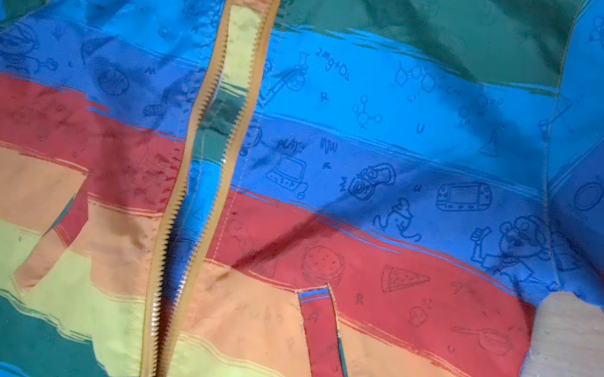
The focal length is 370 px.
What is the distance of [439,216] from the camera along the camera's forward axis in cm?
20.8

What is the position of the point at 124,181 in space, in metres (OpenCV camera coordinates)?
(-0.126, -0.003, 0.306)

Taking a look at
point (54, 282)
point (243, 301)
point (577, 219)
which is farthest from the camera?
point (54, 282)

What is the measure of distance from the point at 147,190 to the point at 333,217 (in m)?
0.14

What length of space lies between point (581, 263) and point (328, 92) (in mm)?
178

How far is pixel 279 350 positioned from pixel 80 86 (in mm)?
253

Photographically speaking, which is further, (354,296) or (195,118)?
(195,118)

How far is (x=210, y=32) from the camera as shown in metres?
0.29

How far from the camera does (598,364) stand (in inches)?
6.49

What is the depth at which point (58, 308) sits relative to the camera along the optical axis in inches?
13.12

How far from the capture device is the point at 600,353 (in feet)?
0.54

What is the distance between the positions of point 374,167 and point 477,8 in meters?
0.10

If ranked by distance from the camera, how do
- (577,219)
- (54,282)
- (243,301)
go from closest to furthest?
(577,219) → (243,301) → (54,282)

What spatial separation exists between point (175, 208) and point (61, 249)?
11.9 centimetres

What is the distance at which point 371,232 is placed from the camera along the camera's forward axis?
0.23m

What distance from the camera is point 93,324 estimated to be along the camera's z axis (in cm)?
30.8

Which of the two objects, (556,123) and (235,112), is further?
(235,112)

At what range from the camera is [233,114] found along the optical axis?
281 mm

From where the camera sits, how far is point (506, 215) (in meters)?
0.19

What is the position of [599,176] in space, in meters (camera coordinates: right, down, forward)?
(0.161, -0.007, 0.175)

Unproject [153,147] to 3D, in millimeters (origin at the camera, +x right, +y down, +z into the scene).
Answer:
(-103, -26, 302)

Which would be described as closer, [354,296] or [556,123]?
[556,123]

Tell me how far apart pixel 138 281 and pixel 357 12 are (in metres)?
0.23
